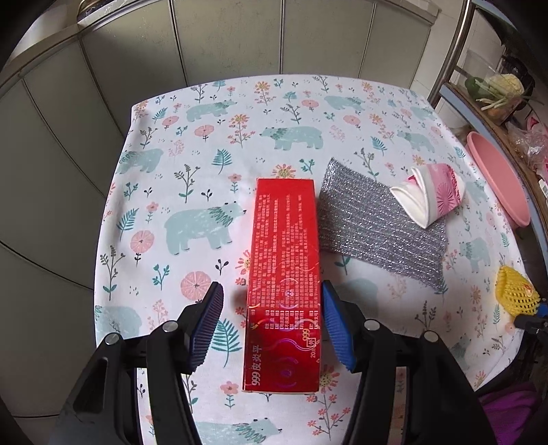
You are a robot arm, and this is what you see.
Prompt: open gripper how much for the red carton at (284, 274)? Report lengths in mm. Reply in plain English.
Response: The physical width of the red carton at (284, 274) comes out to 39 mm.

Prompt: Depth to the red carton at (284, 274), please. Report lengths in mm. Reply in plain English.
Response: The range from the camera to the red carton at (284, 274) is 114 mm.

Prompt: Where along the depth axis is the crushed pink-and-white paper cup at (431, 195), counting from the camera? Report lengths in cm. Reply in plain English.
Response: From the lens, the crushed pink-and-white paper cup at (431, 195) is about 13.4 cm away.

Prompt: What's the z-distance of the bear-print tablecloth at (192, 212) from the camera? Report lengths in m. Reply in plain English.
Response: From where the picture was taken, the bear-print tablecloth at (192, 212) is about 0.161 m away.

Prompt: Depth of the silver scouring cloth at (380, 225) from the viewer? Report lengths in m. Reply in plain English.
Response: Relative to the camera, the silver scouring cloth at (380, 225) sits at a depth of 0.151 m.

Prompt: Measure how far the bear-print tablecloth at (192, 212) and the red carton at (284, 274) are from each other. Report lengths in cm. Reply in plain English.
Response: The red carton at (284, 274) lies at a distance from the bear-print tablecloth at (192, 212) of about 9.4 cm.

